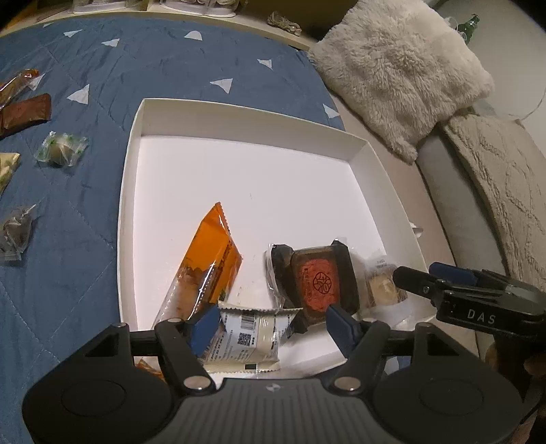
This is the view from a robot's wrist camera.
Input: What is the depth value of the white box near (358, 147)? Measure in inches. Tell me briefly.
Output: Somewhere near 14 inches.
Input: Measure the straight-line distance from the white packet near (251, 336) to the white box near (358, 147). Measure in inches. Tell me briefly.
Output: 13 inches
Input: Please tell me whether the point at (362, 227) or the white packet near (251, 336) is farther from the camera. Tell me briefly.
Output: The point at (362, 227) lies farther out.
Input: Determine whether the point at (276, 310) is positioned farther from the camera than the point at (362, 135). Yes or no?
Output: No
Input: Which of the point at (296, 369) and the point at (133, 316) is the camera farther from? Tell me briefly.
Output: That would be the point at (296, 369).
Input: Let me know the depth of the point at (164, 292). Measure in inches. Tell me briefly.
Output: I'd say 8 inches.
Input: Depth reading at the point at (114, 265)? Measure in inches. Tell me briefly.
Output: Looks like 7 inches.
